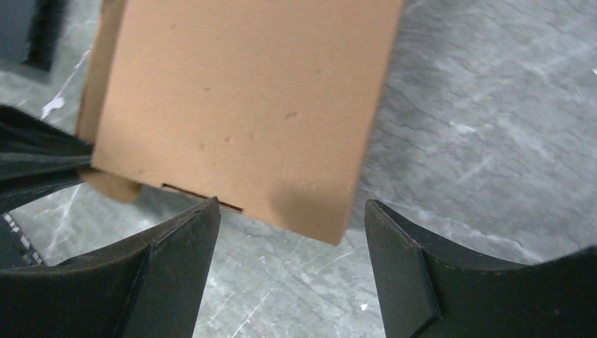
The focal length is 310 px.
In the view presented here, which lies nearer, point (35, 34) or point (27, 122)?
point (27, 122)

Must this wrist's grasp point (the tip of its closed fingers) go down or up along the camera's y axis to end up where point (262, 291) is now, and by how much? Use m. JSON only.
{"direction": "down", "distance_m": 0.082}

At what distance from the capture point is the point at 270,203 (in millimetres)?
181

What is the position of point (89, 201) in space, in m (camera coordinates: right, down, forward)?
(-0.208, 0.032, 0.293)

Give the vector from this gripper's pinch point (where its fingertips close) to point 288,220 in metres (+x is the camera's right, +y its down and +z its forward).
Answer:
(-0.003, 0.012, 0.030)

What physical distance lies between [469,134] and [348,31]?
112 millimetres

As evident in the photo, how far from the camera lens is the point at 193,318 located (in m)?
0.113

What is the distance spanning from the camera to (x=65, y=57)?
0.300 metres

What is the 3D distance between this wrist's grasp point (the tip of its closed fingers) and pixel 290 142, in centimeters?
4.4

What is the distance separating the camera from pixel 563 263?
1.54 inches

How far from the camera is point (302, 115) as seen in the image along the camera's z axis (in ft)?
0.579

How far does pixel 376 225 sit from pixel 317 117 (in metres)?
0.077

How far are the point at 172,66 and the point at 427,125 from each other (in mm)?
179

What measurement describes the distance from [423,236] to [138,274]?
8.0 centimetres

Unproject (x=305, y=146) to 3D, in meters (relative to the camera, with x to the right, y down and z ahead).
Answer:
(0.001, -0.012, 0.176)

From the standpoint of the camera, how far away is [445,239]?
3.62 inches

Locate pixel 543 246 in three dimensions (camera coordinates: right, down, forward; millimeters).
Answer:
(159, 52, 200)

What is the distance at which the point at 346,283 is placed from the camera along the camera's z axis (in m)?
0.232

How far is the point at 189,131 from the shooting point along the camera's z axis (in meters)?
0.194

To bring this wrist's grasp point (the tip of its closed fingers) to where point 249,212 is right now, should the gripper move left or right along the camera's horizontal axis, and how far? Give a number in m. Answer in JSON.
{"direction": "left", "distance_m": 0.027}

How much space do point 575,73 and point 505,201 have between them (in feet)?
0.305

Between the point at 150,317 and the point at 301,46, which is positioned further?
the point at 301,46

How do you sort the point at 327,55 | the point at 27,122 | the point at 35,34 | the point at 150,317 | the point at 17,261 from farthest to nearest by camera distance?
the point at 17,261
the point at 35,34
the point at 27,122
the point at 327,55
the point at 150,317

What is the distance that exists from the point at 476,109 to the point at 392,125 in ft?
0.187

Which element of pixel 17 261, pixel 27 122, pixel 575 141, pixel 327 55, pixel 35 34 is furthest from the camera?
pixel 17 261

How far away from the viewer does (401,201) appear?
0.222 m
